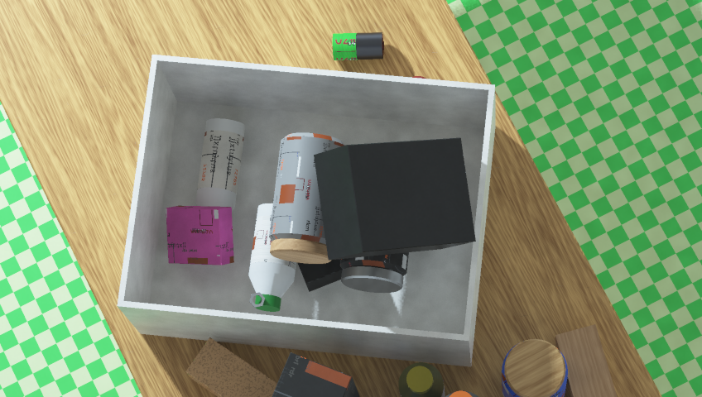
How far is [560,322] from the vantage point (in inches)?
106.56

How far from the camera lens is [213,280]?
9.001 feet

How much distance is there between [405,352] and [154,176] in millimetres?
363

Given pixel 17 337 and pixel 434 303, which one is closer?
pixel 434 303

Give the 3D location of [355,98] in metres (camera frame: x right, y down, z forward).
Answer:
(0.005, -0.120, 2.699)

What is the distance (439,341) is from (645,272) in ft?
3.050

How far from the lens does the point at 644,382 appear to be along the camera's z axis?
2683 millimetres

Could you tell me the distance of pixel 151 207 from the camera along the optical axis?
269.1 cm

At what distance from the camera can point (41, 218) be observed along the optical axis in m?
3.502

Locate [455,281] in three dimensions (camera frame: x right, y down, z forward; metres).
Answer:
(0.126, 0.100, 2.724)

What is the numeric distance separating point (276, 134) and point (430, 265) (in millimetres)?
251

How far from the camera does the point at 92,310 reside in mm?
3461

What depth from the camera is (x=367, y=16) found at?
2.815m

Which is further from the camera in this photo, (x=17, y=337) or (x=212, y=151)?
(x=17, y=337)

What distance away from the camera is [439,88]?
2623 millimetres

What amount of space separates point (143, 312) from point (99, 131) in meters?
0.308

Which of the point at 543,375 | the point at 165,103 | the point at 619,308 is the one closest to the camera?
the point at 543,375
